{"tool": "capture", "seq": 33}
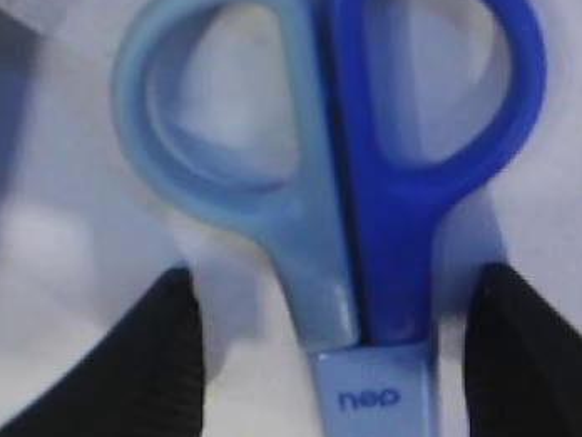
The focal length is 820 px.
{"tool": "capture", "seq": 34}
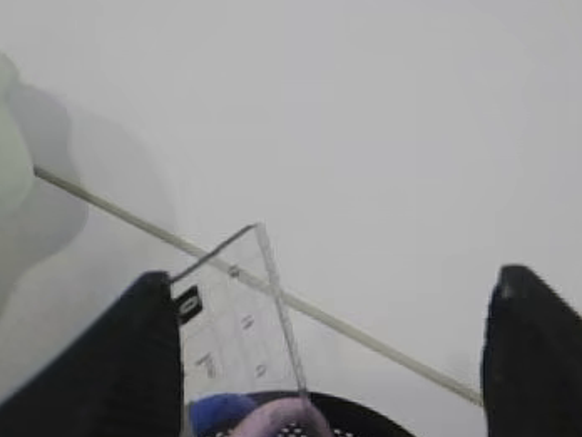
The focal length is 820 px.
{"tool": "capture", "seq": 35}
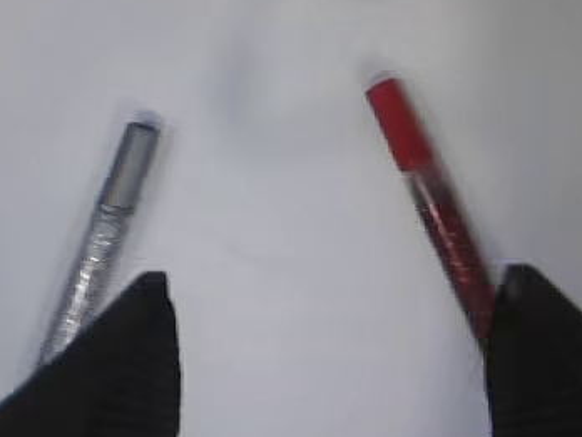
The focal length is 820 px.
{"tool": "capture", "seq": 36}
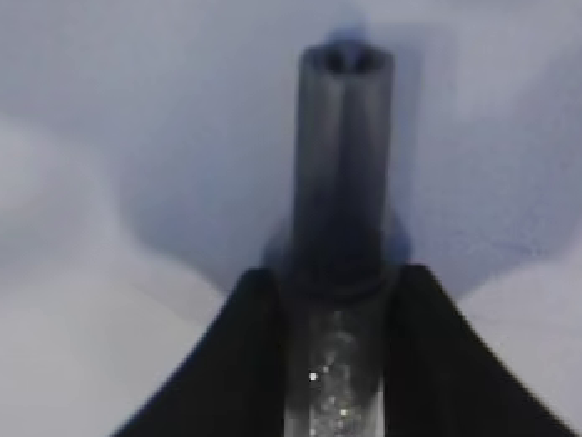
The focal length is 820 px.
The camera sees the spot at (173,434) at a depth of 8.0 cm.
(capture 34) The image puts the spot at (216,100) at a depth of 40.7 cm.
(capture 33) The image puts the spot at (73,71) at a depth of 10.6 cm.
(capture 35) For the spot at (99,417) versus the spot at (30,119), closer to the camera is the spot at (99,417).
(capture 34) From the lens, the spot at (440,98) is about 41.0 cm away.
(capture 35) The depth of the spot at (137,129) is 29.9 cm.
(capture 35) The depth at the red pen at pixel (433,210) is 29.6 cm.
